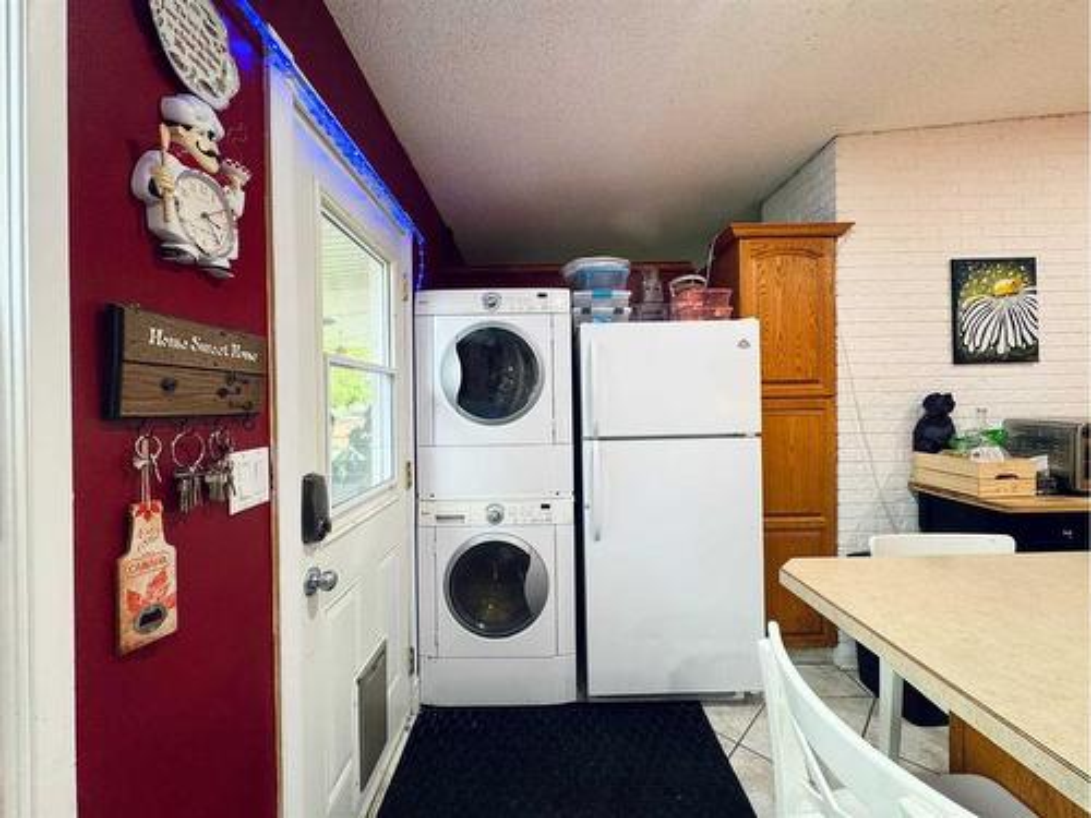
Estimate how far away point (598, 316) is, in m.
2.69
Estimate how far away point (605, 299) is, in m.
2.70
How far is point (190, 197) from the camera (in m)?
0.87
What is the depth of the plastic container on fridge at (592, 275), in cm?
286.5
